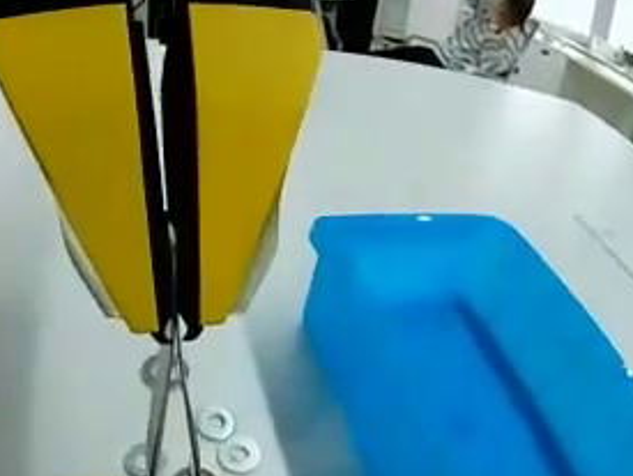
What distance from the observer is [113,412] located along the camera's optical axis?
6.40 inches

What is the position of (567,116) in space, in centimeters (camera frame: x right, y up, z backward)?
(51.0, 23.5, -84.9)

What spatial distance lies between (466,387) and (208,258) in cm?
19.1

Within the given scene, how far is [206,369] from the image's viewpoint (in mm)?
192

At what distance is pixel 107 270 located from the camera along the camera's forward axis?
0.188ft

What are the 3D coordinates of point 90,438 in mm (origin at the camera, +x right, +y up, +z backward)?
(-78, -73, -151)

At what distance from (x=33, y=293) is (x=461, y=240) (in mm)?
216

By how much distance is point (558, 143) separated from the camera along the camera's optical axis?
642 mm

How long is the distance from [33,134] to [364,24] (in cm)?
257.0

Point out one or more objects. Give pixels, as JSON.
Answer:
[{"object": "tweezers", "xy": [157, 440]}]

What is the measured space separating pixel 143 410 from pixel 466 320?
0.175 m

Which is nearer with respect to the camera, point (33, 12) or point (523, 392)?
point (33, 12)

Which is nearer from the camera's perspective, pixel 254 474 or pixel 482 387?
pixel 254 474

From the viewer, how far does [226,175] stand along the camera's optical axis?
0.063 metres

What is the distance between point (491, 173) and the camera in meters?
0.456

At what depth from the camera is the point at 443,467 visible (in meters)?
0.125

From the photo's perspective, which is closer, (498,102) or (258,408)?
(258,408)

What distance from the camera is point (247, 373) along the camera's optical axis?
196 millimetres
